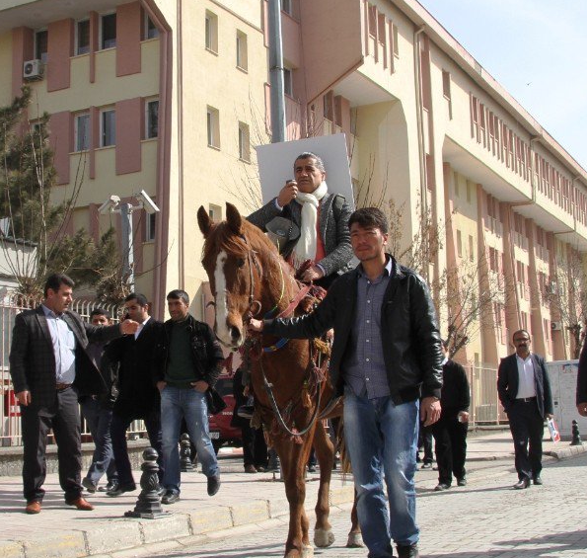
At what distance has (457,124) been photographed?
4378 centimetres

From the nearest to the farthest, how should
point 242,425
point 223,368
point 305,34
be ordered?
point 223,368 < point 242,425 < point 305,34

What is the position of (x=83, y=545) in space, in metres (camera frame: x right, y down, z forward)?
(-1.64, 2.08, 8.01)

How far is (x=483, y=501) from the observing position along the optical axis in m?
12.1

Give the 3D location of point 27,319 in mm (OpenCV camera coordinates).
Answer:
(-2456, 373, 9444)

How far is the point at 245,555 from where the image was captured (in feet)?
25.8

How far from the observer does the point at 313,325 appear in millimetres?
6530

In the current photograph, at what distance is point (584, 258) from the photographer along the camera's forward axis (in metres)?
69.8

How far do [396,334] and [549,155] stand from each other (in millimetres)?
56052

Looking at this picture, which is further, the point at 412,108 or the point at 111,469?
the point at 412,108

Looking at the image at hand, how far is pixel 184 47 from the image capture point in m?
28.4

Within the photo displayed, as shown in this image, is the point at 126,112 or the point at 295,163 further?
the point at 126,112

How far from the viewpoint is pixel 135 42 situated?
29154mm

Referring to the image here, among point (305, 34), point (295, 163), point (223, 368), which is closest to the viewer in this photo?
point (295, 163)

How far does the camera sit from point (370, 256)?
6.39 meters

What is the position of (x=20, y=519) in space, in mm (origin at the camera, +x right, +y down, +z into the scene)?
(-2391, 2107, 8964)

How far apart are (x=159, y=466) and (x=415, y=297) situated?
4200mm

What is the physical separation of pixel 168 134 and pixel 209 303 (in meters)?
21.7

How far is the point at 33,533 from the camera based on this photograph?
8013 millimetres

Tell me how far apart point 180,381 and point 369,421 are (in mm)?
4265

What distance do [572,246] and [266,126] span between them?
4509cm

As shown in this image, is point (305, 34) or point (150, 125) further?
point (305, 34)

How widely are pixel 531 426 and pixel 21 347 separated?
7.29 metres
